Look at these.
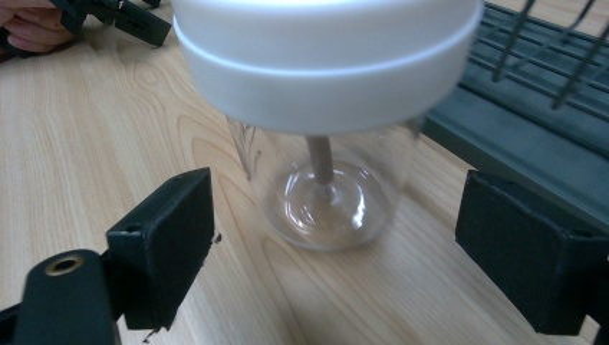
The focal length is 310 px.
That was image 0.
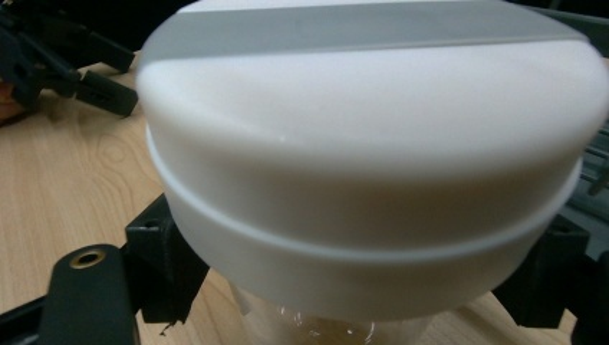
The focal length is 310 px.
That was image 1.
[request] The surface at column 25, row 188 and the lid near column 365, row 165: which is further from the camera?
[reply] The surface at column 25, row 188.
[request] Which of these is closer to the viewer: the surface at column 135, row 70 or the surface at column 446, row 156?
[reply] The surface at column 446, row 156.
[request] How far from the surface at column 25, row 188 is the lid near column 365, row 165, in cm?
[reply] 25.1 cm.
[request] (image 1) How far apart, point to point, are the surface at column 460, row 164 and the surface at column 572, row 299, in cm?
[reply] 5.5 cm.
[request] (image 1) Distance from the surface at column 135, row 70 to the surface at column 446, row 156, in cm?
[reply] 36.5 cm.
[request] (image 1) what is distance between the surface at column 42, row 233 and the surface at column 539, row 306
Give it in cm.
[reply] 22.6 cm.
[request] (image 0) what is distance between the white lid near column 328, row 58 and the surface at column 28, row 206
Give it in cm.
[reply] 20.0 cm.
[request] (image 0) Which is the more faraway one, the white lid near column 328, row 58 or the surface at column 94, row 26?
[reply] The surface at column 94, row 26.
